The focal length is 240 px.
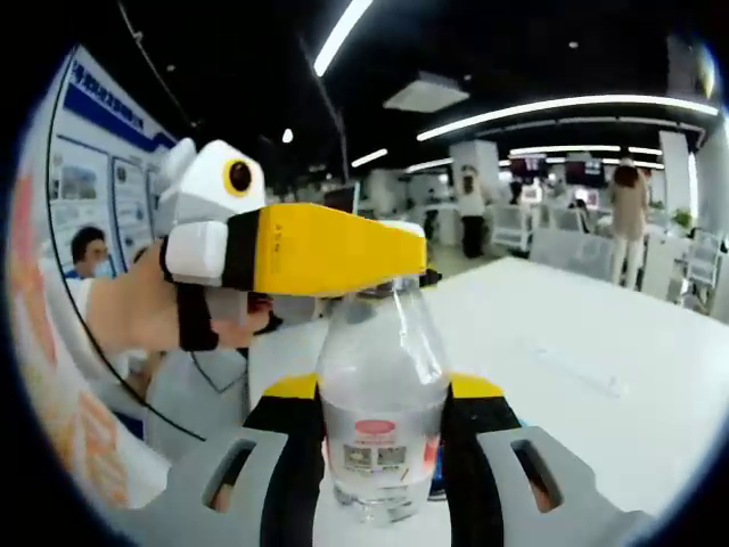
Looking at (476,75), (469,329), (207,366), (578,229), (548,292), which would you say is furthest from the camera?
(476,75)

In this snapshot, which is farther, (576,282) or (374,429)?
(576,282)

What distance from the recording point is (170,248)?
6.9cm

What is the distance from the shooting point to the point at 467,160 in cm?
429.6

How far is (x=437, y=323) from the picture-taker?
0.632 meters

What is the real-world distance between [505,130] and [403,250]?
220.59 inches

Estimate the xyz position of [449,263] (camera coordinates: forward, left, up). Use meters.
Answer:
(3.492, -1.064, 0.037)

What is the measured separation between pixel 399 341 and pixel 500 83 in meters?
4.146

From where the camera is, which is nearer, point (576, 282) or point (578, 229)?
point (576, 282)

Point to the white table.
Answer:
(592,365)

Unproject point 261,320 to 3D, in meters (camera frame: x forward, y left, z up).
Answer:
(0.157, 0.084, -0.039)

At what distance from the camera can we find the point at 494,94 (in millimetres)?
2857

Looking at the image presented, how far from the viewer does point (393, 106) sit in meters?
3.007

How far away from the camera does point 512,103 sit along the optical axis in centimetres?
300.8

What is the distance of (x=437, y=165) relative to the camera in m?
4.799

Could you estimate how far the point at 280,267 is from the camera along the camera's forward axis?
6.4cm

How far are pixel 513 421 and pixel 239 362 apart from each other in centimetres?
59.6

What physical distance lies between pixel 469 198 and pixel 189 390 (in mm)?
3576
